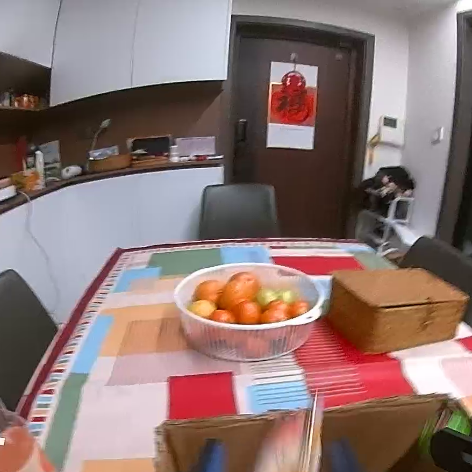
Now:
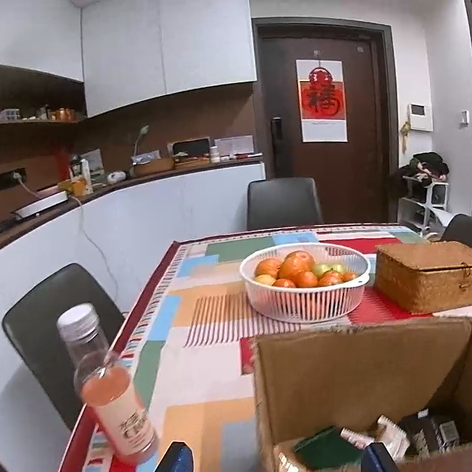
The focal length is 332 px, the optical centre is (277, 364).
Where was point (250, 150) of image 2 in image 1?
[211, 151]
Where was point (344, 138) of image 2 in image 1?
[309, 146]
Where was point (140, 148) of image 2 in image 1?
[99, 142]
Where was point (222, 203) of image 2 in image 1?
[175, 206]
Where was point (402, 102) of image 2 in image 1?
[374, 114]
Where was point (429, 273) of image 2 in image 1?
[389, 310]
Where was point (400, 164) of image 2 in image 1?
[365, 176]
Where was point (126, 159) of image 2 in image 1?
[84, 153]
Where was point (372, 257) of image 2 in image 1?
[327, 281]
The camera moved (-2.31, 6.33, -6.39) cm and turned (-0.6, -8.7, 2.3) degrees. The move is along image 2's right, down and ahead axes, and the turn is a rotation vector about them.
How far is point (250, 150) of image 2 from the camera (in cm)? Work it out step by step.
Match in image 1: (211, 151)
Lens distortion: too large to triangulate
Depth ≈ 178.2 cm
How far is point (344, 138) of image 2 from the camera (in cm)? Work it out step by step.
Match in image 1: (309, 146)
Lens distortion: too large to triangulate
Depth ≈ 196.5 cm
